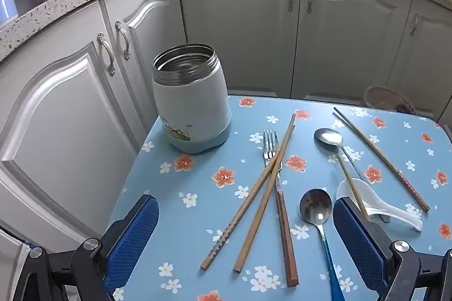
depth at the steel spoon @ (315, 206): 24 centimetres
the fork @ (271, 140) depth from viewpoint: 33 centimetres
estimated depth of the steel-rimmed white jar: 24 centimetres
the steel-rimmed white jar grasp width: 9 centimetres
